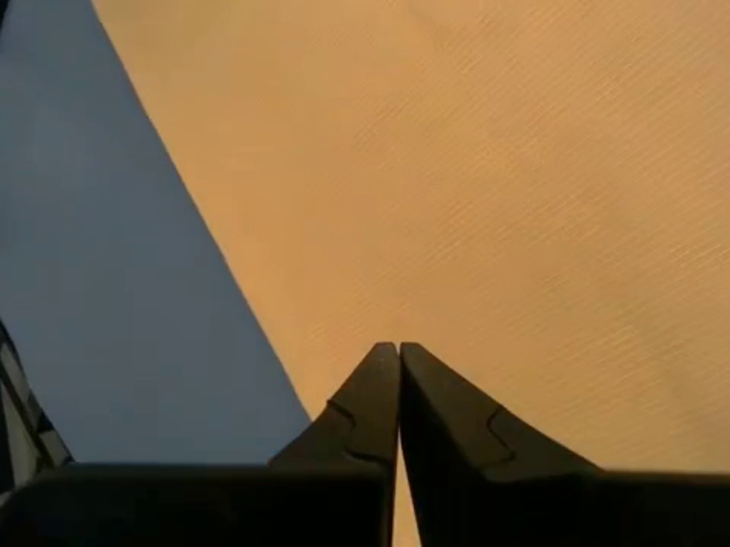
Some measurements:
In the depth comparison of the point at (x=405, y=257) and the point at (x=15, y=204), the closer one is the point at (x=405, y=257).
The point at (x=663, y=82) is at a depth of 0.20 meters.
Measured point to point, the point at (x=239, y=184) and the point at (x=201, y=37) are 0.10 meters apart.
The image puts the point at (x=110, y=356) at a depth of 0.39 meters.
